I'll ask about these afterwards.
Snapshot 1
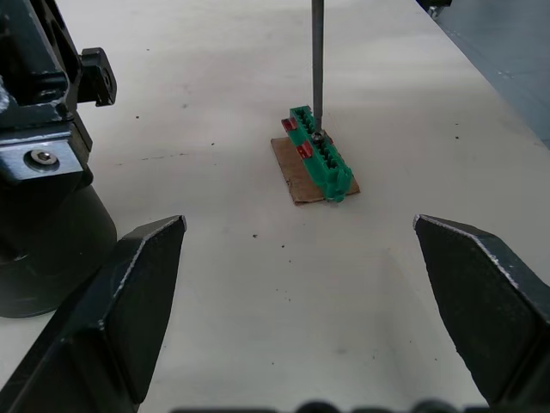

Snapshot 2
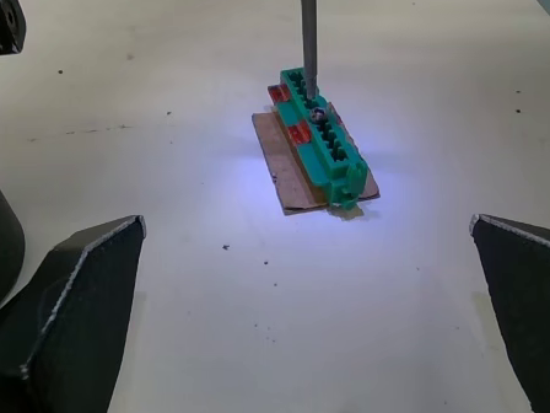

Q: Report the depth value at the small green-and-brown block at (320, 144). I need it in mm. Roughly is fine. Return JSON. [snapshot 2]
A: {"value_mm": 135}
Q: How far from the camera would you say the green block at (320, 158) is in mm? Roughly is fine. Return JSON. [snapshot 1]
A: {"value_mm": 136}
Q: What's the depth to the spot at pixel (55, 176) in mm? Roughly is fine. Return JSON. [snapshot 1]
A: {"value_mm": 77}
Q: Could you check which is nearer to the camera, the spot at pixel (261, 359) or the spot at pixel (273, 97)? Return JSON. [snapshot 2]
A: {"value": "spot at pixel (261, 359)"}
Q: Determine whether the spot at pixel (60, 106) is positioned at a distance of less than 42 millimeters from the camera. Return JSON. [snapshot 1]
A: {"value": false}
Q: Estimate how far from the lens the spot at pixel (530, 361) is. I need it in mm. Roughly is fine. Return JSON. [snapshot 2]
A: {"value_mm": 82}
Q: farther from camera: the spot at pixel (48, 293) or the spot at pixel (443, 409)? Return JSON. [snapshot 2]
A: {"value": "spot at pixel (443, 409)"}
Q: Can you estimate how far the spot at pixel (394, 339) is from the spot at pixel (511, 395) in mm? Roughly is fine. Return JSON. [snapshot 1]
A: {"value_mm": 37}
